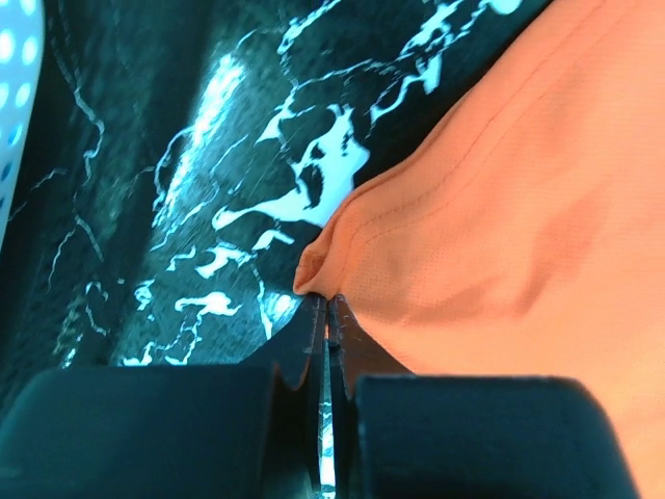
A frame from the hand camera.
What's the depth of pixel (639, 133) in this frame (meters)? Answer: approx. 0.127 m
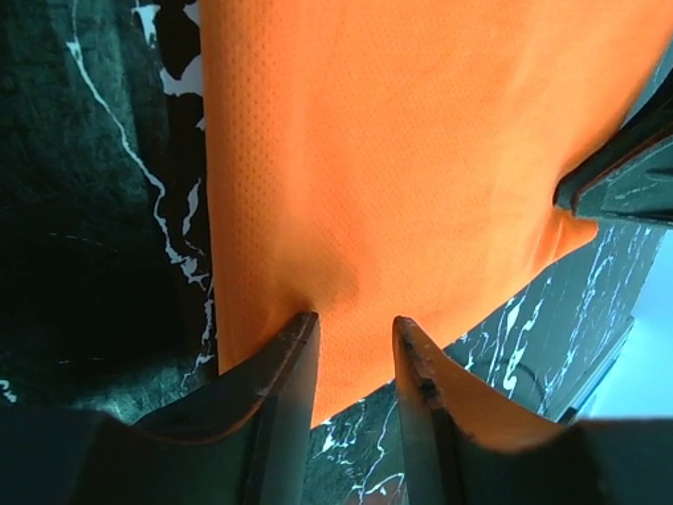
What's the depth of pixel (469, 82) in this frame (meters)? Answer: approx. 0.148 m
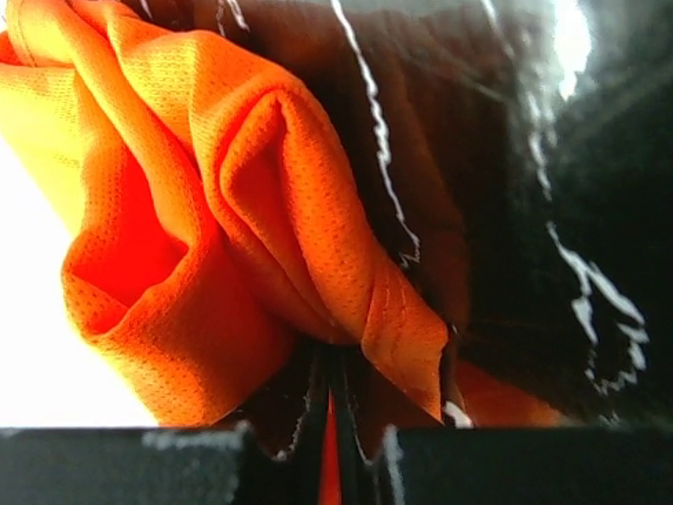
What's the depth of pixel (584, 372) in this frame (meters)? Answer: approx. 0.065 m
